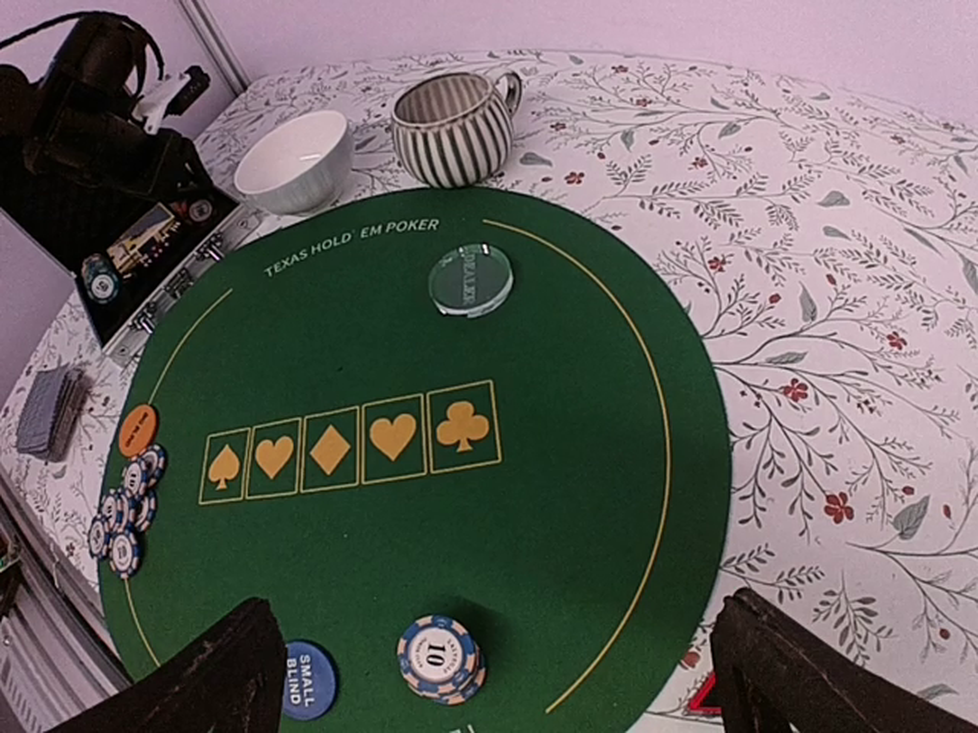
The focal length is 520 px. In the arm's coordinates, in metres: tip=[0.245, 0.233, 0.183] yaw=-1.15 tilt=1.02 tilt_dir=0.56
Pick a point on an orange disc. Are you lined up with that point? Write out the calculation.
Orange disc: pixel (138, 431)
Going straight down, the gripper lands at: (574, 642)
Error right in the image ≈ -0.348 m
Error up in the image ≈ 0.149 m
Image right, in the arm's axes = (cos(yaw), sin(yaw)) = (cos(-1.15), sin(-1.15)) = (0.408, -0.913)
Image up, in the arm's axes = (-sin(yaw), cos(yaw)) = (0.913, 0.408)
Move = error right × image right + error up × image up = -0.348 × (0.408, -0.913) + 0.149 × (0.913, 0.408) = (-0.006, 0.379) m
Goal = tip + move = (0.245, 0.233) + (-0.006, 0.379) = (0.239, 0.612) m
Length of the move = √((-0.006)² + 0.379²) = 0.379 m
Lined up (within 0.02 m)? 0.379 ≥ 0.02, so no
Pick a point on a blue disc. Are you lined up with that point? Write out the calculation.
Blue disc: pixel (310, 672)
Going straight down, the gripper lands at: (574, 642)
Error right in the image ≈ -0.148 m
Error up in the image ≈ -0.019 m
Image right, in the arm's axes = (cos(yaw), sin(yaw)) = (cos(-1.15), sin(-1.15)) = (0.408, -0.913)
Image up, in the arm's axes = (-sin(yaw), cos(yaw)) = (0.913, 0.408)
Move = error right × image right + error up × image up = -0.148 × (0.408, -0.913) + (-0.019) × (0.913, 0.408) = (-0.078, 0.127) m
Goal = tip + move = (0.245, 0.233) + (-0.078, 0.127) = (0.167, 0.360) m
Length of the move = √((-0.078)² + 0.127²) = 0.149 m
Lined up (within 0.02 m)? 0.149 ≥ 0.02, so no
